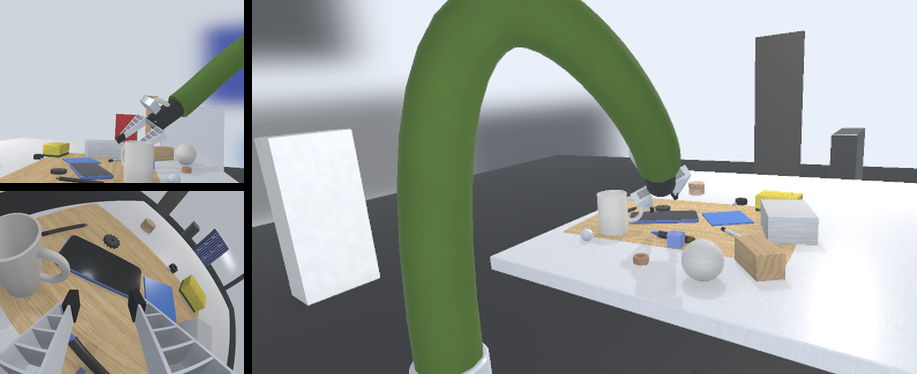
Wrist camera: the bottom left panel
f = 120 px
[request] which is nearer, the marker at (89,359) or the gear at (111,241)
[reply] the marker
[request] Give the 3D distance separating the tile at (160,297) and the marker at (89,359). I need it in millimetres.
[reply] 190mm
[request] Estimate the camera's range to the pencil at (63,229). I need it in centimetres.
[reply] 19.9cm
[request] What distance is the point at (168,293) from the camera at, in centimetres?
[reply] 27.9cm
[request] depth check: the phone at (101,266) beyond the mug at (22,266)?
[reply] yes
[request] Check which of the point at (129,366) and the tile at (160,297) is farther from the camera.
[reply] the tile at (160,297)
